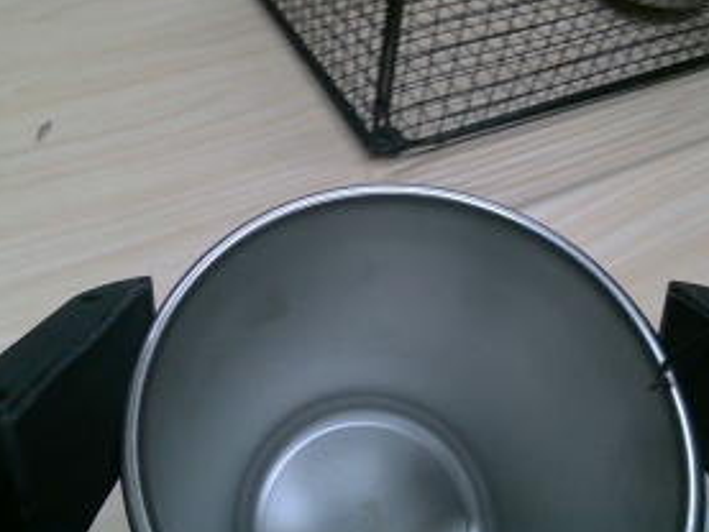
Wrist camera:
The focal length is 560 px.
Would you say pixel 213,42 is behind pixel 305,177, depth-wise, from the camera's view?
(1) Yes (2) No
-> (1)
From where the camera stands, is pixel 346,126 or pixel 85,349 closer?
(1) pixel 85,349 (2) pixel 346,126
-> (1)
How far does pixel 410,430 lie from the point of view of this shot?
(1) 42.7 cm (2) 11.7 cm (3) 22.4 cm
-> (2)
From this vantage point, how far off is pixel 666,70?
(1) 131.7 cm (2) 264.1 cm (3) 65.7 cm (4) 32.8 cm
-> (4)
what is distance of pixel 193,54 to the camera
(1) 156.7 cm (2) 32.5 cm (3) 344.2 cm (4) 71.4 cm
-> (2)
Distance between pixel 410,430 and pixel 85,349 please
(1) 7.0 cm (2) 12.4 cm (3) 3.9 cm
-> (1)
